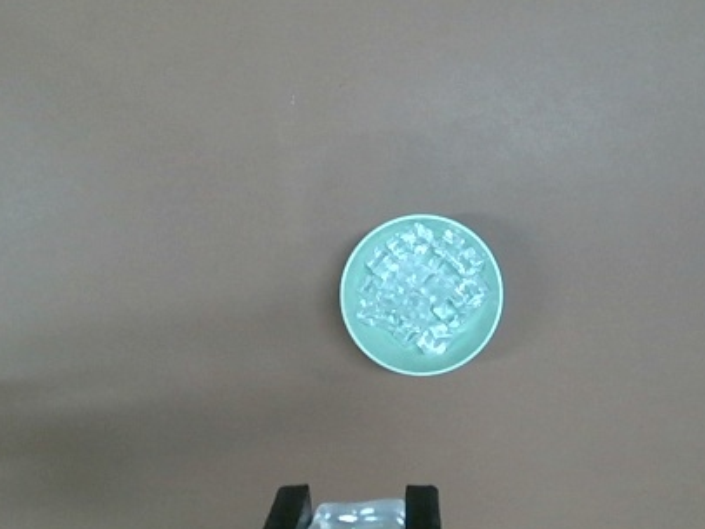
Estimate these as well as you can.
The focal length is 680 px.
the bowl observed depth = 58cm.
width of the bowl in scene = 14cm.
